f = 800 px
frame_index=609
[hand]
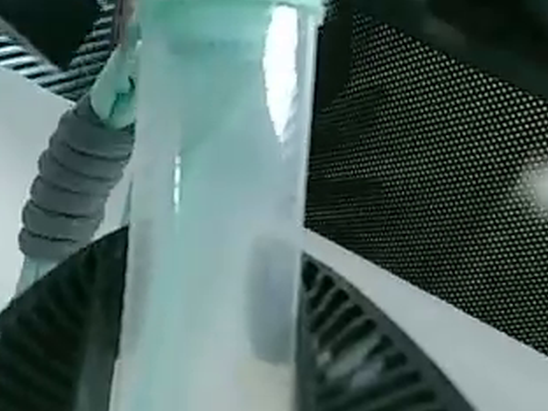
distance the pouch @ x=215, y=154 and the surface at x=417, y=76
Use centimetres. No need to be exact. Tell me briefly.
It comes to 48 centimeters.
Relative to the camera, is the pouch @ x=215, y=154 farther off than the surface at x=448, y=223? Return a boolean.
false
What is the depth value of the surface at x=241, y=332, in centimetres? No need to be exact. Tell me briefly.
Around 12 centimeters.
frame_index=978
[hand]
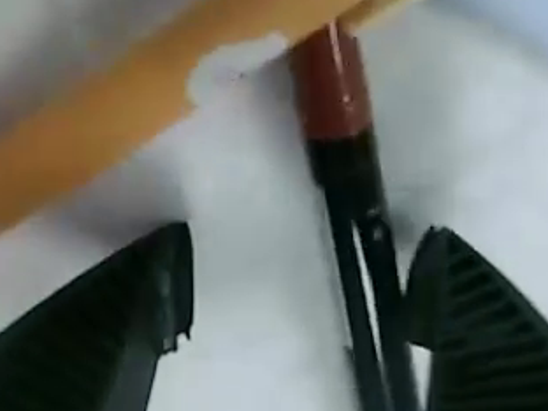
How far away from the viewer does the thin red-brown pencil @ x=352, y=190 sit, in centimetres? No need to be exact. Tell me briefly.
Its depth is about 14 centimeters.
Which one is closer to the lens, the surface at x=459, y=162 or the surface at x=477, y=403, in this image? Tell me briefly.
The surface at x=477, y=403 is the nearer one.
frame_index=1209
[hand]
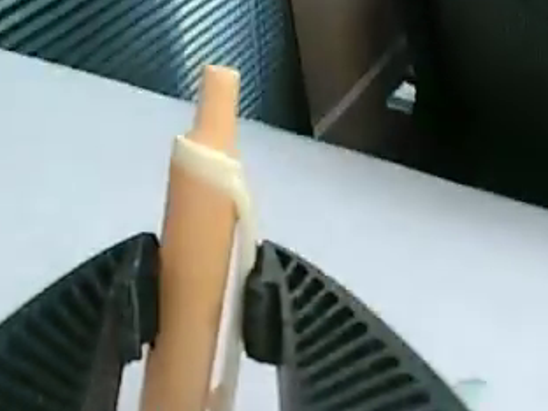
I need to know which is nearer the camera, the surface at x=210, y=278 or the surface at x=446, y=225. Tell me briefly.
I'd say the surface at x=210, y=278.
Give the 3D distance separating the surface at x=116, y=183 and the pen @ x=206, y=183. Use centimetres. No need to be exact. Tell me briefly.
The distance is about 40 centimeters.
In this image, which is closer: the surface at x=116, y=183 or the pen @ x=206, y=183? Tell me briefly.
The pen @ x=206, y=183 is closer to the camera.
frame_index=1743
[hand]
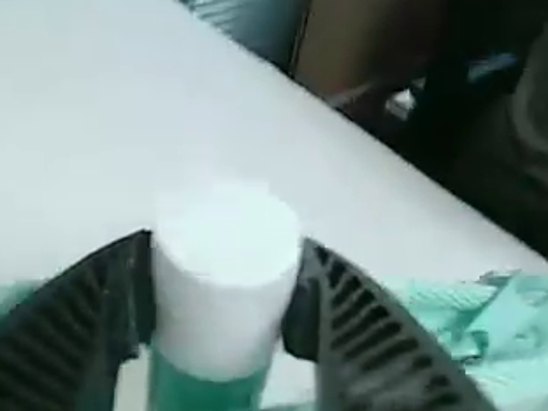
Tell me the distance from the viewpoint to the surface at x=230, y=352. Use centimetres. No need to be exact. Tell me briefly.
13 centimeters, roughly.
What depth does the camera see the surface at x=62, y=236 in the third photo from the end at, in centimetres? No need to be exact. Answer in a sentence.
The camera is 14 centimeters from the surface at x=62, y=236 in the third photo from the end.
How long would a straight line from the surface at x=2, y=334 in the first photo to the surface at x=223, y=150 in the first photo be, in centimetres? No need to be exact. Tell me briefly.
approx 4 centimeters
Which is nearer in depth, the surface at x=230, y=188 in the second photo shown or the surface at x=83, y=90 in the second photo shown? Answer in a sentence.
It looks like the surface at x=83, y=90 in the second photo shown is nearer.
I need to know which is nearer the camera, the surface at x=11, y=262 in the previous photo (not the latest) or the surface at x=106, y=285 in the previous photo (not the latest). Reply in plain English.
The surface at x=106, y=285 in the previous photo (not the latest), I think.
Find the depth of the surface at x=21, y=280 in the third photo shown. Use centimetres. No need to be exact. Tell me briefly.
Estimated at 47 centimeters.
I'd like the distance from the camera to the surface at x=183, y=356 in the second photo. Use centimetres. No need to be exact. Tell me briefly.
16 centimeters, roughly.
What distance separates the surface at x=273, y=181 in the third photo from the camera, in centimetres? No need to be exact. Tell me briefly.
About 52 centimeters.
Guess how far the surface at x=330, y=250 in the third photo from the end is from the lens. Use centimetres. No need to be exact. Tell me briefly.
Roughly 15 centimeters.
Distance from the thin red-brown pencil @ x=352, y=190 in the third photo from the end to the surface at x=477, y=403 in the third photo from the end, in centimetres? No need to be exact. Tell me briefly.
They're about 6 centimeters apart.
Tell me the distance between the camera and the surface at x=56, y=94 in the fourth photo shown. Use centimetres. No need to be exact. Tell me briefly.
I'd say 48 centimeters.
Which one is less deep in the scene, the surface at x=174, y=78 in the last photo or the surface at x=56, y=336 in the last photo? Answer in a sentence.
The surface at x=56, y=336 in the last photo is nearer the lens.
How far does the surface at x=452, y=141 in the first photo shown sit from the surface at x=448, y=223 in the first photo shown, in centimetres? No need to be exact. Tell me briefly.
7 centimeters or so.
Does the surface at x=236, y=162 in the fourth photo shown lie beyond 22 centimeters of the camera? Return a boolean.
true
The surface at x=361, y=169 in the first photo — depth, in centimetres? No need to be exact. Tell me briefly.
I'd say 62 centimeters.
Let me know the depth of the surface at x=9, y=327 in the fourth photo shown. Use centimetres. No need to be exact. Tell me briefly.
It's roughly 11 centimeters from the lens.
